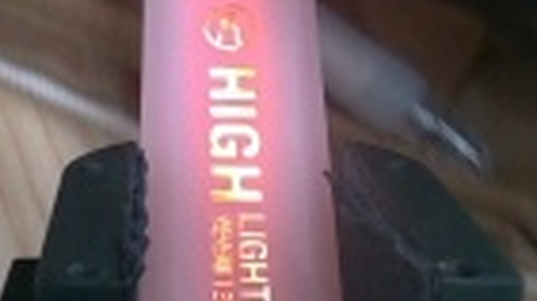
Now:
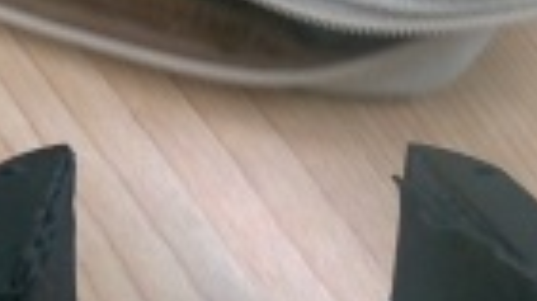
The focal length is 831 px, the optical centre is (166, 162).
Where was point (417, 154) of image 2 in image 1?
on the gripper
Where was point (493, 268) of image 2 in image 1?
on the gripper
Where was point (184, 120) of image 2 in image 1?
out of view
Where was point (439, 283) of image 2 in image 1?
on the gripper
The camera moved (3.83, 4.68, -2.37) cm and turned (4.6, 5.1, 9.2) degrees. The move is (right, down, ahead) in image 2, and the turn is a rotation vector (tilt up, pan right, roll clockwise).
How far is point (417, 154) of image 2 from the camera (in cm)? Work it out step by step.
In image 1: it moves with the camera, so can't triangulate
Estimated depth: about 9.6 cm
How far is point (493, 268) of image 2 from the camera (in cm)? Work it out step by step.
In image 1: it moves with the camera, so can't triangulate
Estimated depth: about 7.7 cm
